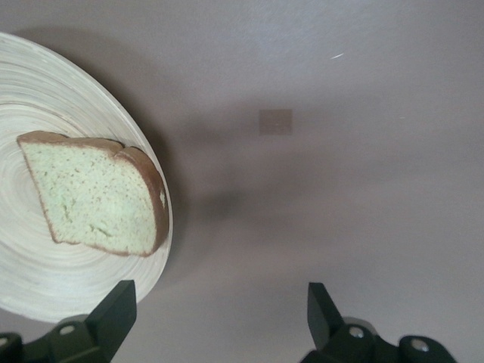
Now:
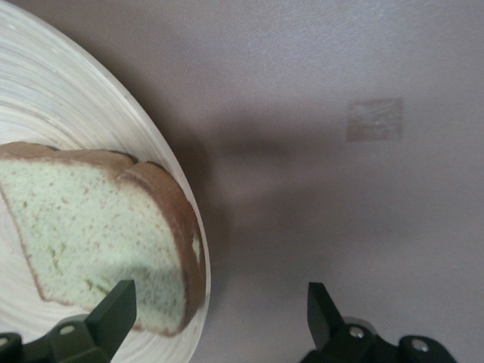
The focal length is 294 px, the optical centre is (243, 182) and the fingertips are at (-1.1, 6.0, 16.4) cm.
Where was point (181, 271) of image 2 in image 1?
[153, 212]
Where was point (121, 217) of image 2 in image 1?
[116, 180]
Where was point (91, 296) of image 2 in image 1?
[92, 235]
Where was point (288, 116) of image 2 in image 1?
[223, 117]
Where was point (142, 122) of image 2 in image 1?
[128, 121]
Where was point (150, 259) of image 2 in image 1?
[134, 206]
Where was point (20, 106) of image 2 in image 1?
[41, 106]
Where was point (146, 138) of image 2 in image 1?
[130, 131]
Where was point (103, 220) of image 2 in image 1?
[103, 182]
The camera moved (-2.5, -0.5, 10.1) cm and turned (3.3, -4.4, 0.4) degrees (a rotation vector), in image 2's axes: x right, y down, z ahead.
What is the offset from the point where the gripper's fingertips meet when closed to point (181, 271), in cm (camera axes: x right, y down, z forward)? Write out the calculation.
Same point in image 1: (153, 212)
Lens distortion: small
Corrected for the turn = (153, 212) rotated by (-3.3, 4.4, -0.4) degrees = (177, 229)
Parallax in y = 229 − 271 = -42 px
Pixels from centre = 229 − 182 = 47 px
Depth = (focal length × move down − pixels from centre × move ahead) / parallax = (294 × (-0.5) − 47 × 10.1) / (-42) = (-147 − 474.7) / (-42) = -621.7 / (-42) = 14.8 cm
Right of the camera = (x − centre x) × depth / focal length = (181 − 243) × 14.8 / 294 = -3.1 cm
Down from the camera = (y − centre y) × depth / focal length = (271 − 182) × 14.8 / 294 = 4.5 cm
From the fingertips = (right, down, depth) − fingertips = (-3.1, 4.5, 14.8) − (-1.1, 6.0, 16.4) = (-2.0, -1.5, -1.6) cm
Would the fingertips close on that exact spot? maybe
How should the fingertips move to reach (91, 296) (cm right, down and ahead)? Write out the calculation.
Same point in image 1: (92, 235)
Lens distortion: small
Corrected for the turn = (92, 235) rotated by (-3.3, 4.4, -0.4) degrees = (118, 251)
Parallax in y = 251 − 296 = -45 px
Pixels from centre = 251 − 182 = 69 px
Depth = (focal length × move down − pixels from centre × move ahead) / parallax = (294 × (-0.5) − 69 × 10.1) / (-45) = (-147 − 696.9) / (-45) = -843.9 / (-45) = 18.8 cm
Right of the camera ≈ -9.9 cm
Down from the camera ≈ 7.4 cm
From the fingertips = (right, down, depth) − fingertips = (-9.9, 7.4, 18.8) − (-1.1, 6.0, 16.4) = (-8.8, 1.4, 2.4) cm
Would the fingertips close on that exact spot? no
